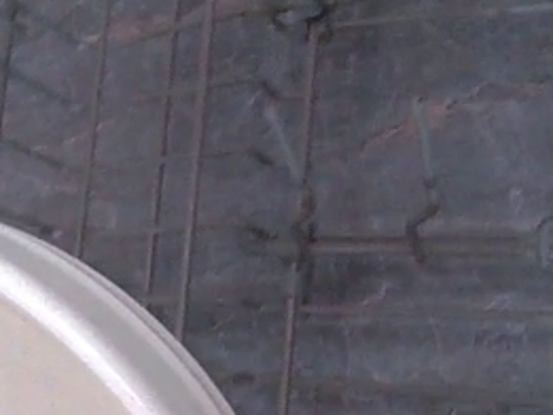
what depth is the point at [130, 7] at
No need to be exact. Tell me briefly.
The point at [130, 7] is at a depth of 43 cm.
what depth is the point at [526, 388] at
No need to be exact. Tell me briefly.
The point at [526, 388] is at a depth of 31 cm.
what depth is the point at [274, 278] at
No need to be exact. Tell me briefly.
The point at [274, 278] is at a depth of 37 cm.
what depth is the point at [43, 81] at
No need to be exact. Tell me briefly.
The point at [43, 81] is at a depth of 44 cm.
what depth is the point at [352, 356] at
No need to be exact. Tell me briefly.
The point at [352, 356] is at a depth of 34 cm.
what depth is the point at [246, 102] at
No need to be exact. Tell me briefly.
The point at [246, 102] is at a depth of 39 cm.
